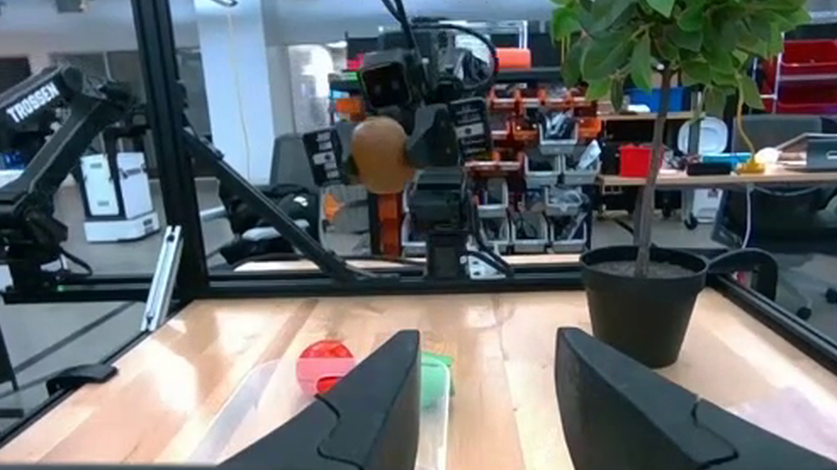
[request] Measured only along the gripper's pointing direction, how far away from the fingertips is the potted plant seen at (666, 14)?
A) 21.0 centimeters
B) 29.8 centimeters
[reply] B) 29.8 centimeters
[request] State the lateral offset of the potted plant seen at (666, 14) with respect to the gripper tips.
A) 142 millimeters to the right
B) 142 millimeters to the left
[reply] A) 142 millimeters to the right
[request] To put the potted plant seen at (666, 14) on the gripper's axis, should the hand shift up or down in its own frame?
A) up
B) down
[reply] A) up
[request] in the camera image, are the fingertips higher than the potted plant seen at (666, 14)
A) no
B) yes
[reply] A) no
